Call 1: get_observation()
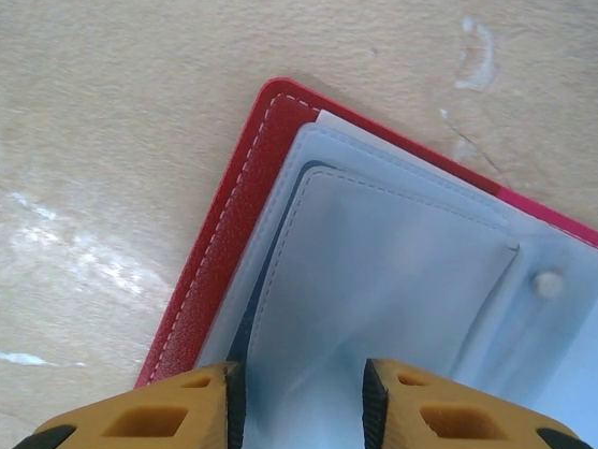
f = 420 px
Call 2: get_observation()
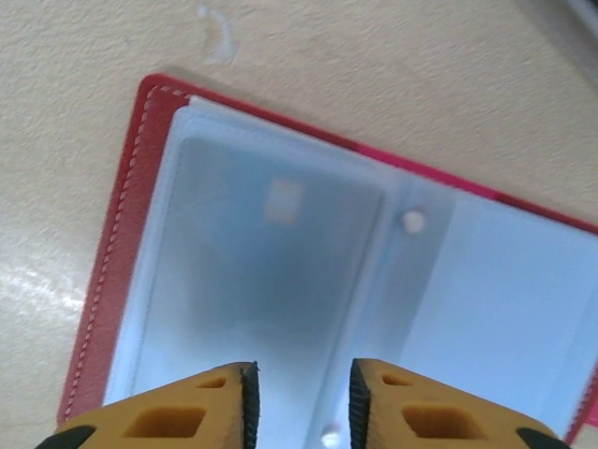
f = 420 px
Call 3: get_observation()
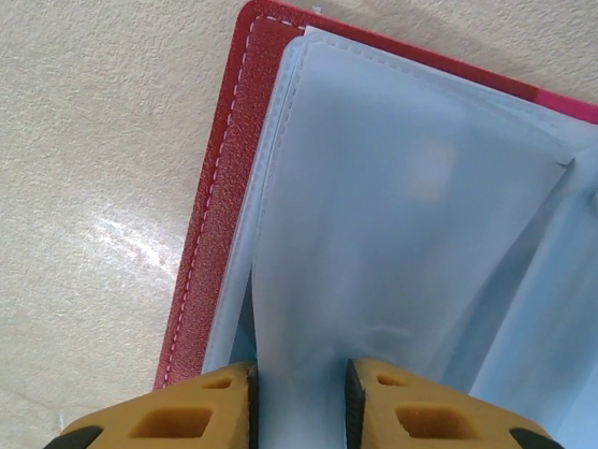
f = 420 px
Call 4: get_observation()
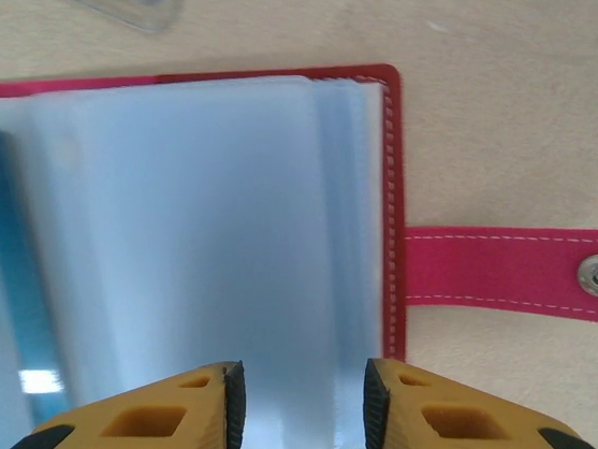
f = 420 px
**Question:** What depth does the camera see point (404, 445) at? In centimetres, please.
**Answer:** About 6.2cm

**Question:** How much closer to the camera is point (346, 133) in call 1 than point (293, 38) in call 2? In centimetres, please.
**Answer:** 2.3cm

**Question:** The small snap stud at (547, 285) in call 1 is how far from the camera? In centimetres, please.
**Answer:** About 9.6cm

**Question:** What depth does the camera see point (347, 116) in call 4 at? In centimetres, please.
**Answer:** About 9.9cm

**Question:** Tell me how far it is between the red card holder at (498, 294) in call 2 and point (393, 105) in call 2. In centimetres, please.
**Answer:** About 6.7cm

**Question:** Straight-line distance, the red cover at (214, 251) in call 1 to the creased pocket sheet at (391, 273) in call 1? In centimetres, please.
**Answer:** About 3.9cm

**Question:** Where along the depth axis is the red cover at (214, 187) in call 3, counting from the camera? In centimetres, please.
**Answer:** About 9.4cm

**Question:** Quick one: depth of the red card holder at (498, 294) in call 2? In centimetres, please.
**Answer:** About 13.0cm

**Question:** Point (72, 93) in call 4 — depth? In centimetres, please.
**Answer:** About 9.8cm

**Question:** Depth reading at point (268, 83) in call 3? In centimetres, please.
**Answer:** About 8.7cm

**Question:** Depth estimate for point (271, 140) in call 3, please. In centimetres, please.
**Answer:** About 8.9cm

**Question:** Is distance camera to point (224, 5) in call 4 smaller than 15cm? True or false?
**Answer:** True

